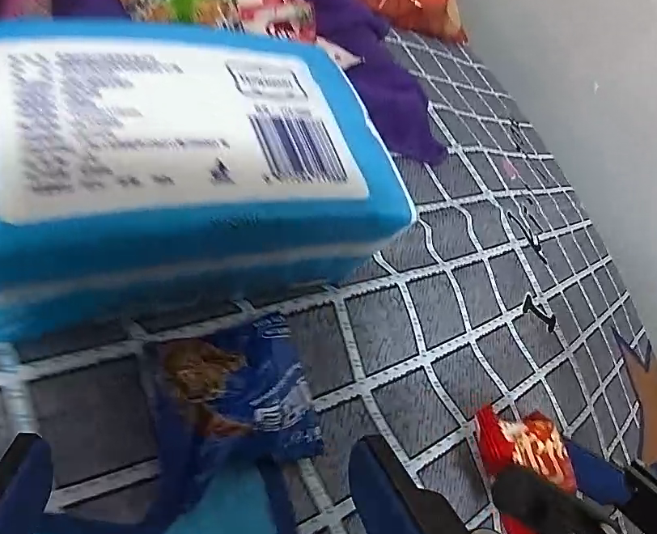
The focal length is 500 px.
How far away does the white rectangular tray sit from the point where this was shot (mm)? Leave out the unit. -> No white rectangular tray in view
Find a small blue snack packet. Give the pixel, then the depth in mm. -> (243,397), 145 millimeters
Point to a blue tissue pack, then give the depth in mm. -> (146,163), 115 millimeters
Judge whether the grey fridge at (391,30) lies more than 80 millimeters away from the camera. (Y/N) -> No grey fridge in this image
